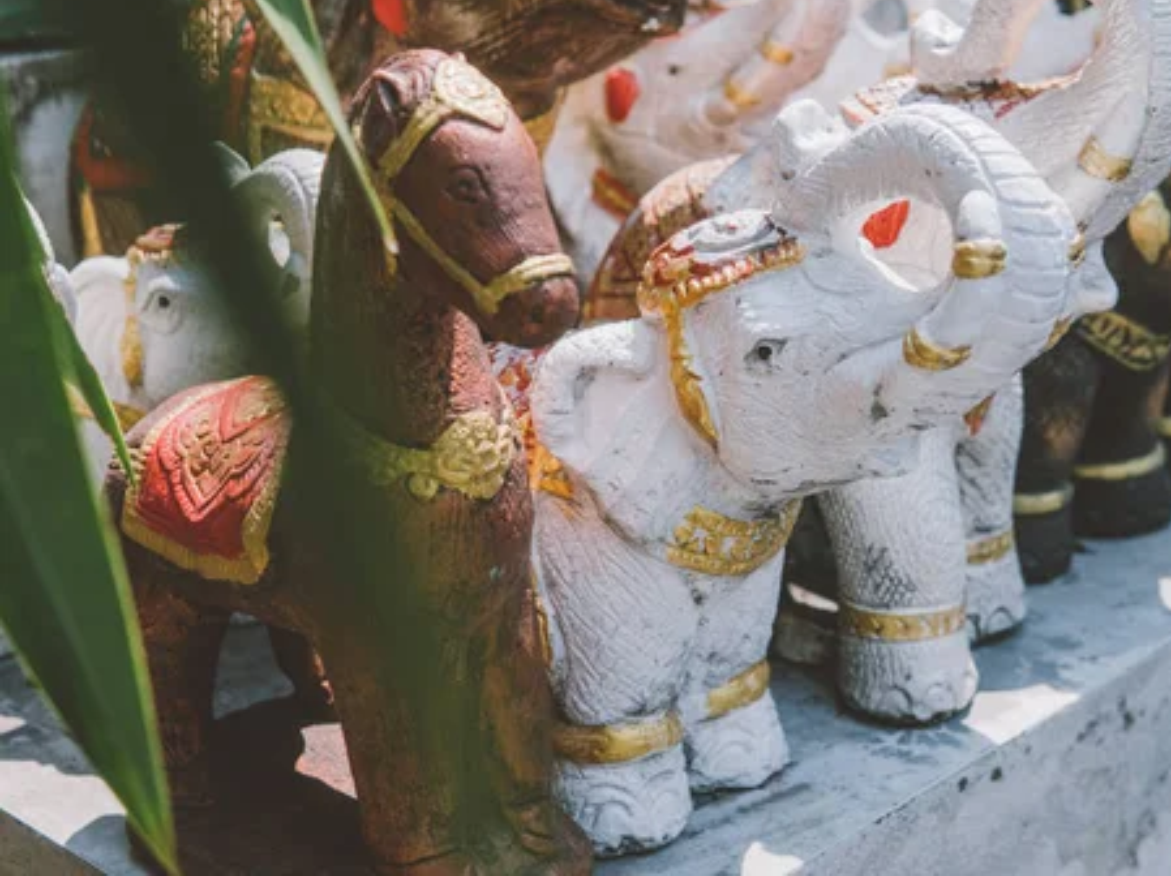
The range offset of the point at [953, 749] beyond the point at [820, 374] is 184 mm.
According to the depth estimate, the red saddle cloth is 1139 mm from the camera.
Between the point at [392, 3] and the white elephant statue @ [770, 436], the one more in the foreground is the white elephant statue @ [770, 436].
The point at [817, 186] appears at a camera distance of 1172 mm.
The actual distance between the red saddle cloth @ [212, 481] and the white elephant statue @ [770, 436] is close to 254 mm.
